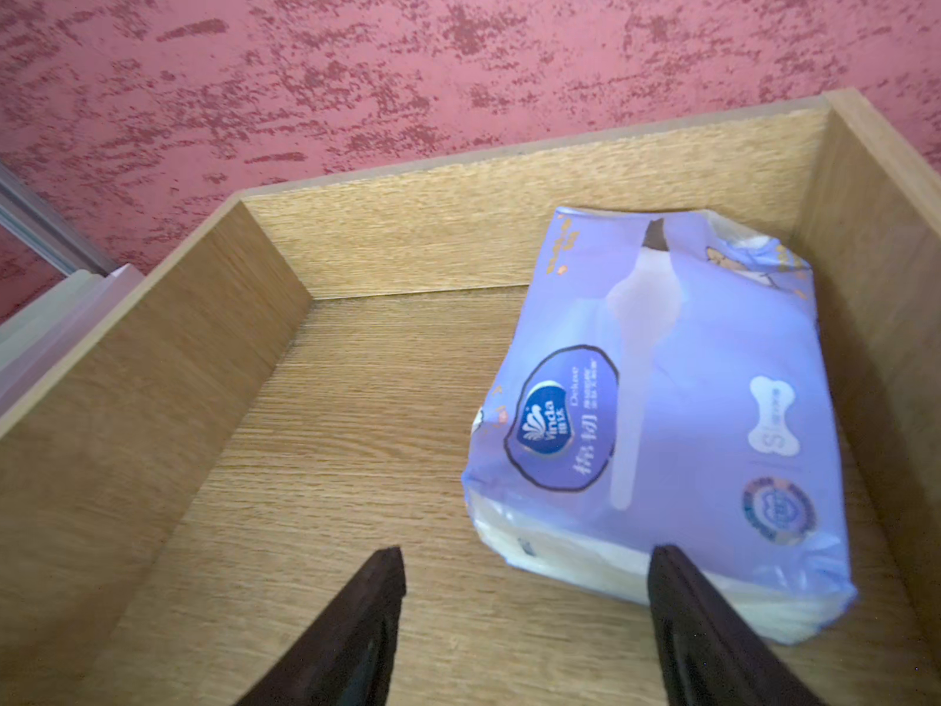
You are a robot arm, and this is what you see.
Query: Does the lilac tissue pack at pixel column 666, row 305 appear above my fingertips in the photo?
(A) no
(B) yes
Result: (B)
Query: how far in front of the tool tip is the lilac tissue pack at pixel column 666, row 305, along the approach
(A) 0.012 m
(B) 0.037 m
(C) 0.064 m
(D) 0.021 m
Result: (C)
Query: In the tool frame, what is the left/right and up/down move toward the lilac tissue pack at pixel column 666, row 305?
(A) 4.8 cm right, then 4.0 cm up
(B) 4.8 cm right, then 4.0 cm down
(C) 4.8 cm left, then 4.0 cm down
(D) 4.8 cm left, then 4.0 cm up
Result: (A)
